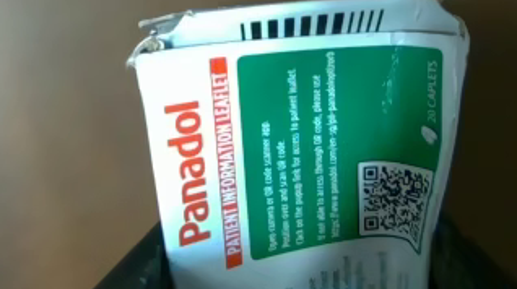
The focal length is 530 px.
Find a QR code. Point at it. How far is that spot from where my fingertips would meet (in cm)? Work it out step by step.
Where the fingertips would meet: at (290, 261), depth: about 9.5 cm
QR code: at (395, 185), depth: about 8.1 cm
Forward = object depth - fingertip depth = 8.1 - 9.5 = -1.4 cm
Right of the fingertips: about 1.6 cm
Down from the fingertips: about -1.7 cm
Total distance = sqrt(forward^2 + right^2 + down^2) = sqrt((-1.4)^2 + 1.6^2 + (-1.7)^2) = 2.7 cm
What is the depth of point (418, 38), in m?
0.08
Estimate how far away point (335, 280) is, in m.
0.08
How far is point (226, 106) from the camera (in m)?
0.07
